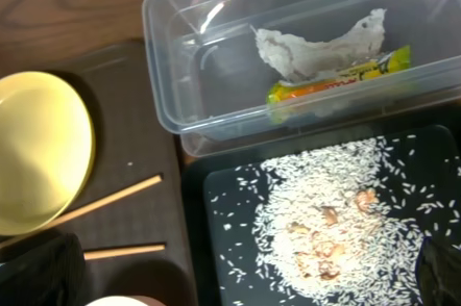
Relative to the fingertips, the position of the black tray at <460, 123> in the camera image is higher.
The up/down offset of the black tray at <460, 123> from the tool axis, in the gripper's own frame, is 0.038 m down.
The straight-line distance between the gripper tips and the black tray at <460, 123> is 0.285 m.
